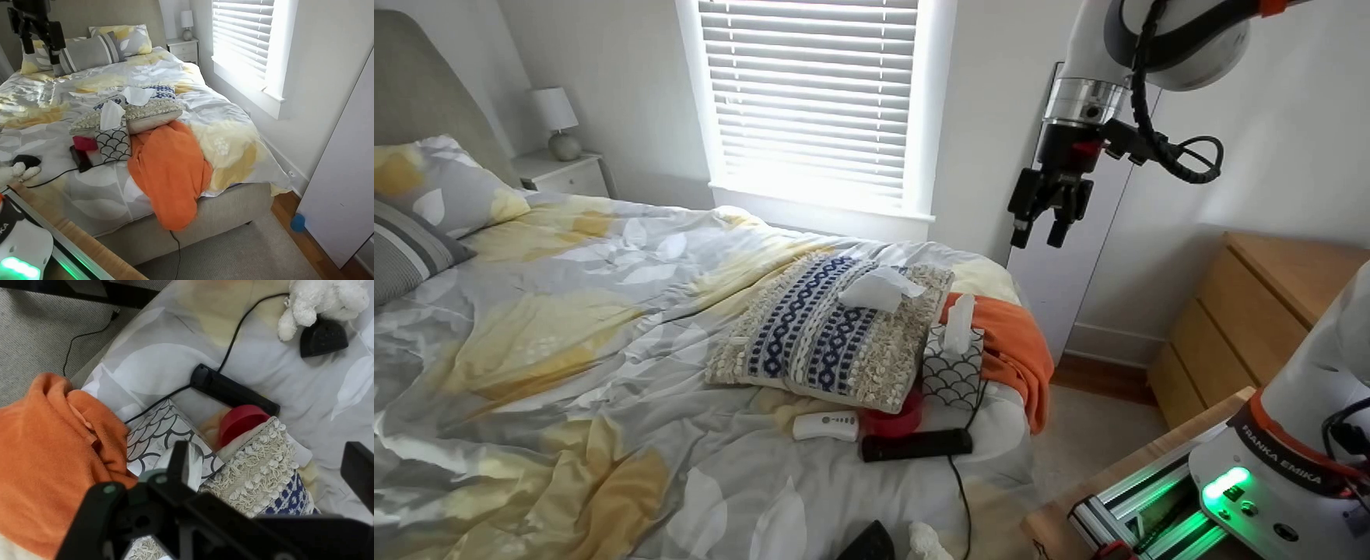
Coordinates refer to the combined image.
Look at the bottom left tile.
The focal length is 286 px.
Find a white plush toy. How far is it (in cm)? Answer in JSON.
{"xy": [322, 299], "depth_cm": 53.9}
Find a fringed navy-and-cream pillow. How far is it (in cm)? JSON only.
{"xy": [259, 470], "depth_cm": 50.4}
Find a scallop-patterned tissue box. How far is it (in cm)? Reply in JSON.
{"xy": [162, 432], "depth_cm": 43.4}
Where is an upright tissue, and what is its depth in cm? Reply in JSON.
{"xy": [196, 467], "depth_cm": 42.1}
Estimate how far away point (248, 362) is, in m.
0.582
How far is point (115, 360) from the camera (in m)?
0.527
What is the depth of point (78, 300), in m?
1.088
